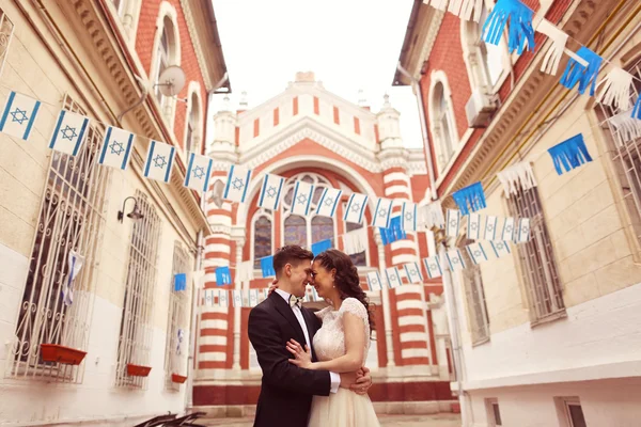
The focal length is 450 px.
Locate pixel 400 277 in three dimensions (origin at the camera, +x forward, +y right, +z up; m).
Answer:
(10.81, 1.90, -1.52)

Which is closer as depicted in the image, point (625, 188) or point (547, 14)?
point (625, 188)

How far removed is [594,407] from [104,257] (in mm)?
6985

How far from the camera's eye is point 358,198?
24.5ft

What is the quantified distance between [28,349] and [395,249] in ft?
52.2

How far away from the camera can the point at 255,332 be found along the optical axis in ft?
9.03

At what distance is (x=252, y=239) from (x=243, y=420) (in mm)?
7391

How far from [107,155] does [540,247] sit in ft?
22.3

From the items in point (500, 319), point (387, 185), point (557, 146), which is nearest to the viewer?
point (557, 146)

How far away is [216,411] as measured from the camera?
16422mm

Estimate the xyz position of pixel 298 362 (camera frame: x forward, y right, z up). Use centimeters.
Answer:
(265, -13, -87)

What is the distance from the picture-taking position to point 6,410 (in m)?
4.11

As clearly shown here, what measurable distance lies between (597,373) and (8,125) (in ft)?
22.8

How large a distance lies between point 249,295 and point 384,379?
24.4ft

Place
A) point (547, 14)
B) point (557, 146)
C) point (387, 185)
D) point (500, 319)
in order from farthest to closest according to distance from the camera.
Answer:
point (387, 185) > point (500, 319) > point (547, 14) > point (557, 146)

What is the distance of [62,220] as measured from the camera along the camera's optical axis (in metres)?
5.36

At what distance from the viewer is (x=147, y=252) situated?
859 centimetres

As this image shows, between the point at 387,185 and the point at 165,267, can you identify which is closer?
the point at 165,267

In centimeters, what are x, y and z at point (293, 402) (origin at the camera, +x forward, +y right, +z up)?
(268, -16, -112)

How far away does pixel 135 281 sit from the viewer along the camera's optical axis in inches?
311

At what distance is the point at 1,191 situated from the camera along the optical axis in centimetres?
407

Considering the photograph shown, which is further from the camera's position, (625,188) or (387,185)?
(387,185)

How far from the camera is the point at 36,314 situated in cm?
471
